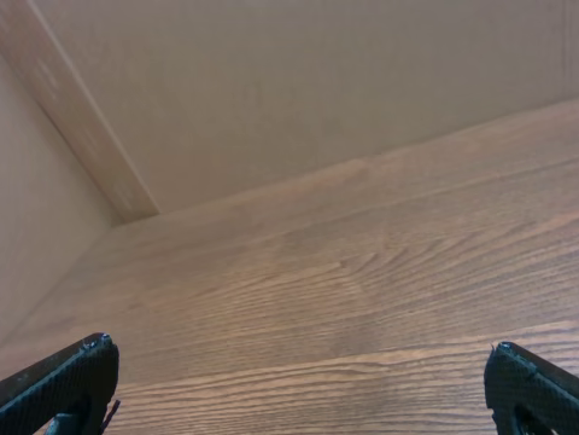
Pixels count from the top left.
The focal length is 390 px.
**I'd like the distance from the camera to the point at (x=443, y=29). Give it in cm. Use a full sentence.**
The distance from the camera to the point at (x=443, y=29) is 50.3 cm.

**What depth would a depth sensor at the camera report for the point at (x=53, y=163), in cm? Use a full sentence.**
The point at (x=53, y=163) appears at a camera distance of 67.9 cm.

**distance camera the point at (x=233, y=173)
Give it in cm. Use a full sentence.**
The distance from the camera to the point at (x=233, y=173) is 66.1 cm.

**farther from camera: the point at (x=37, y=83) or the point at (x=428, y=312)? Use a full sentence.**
Ranking the point at (x=37, y=83) and the point at (x=428, y=312) by depth, the farther comes out as the point at (x=37, y=83).

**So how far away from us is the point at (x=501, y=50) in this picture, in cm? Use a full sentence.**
The camera's distance to the point at (x=501, y=50) comes out to 50.5 cm.

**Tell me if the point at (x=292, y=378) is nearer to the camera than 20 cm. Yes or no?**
No

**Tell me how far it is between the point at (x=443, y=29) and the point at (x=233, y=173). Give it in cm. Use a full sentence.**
Going straight from the point at (x=443, y=29) to the point at (x=233, y=173) covers 37.6 cm.

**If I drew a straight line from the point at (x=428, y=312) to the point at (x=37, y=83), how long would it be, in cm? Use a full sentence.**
Measured point to point, the point at (x=428, y=312) and the point at (x=37, y=83) are 66.5 cm apart.

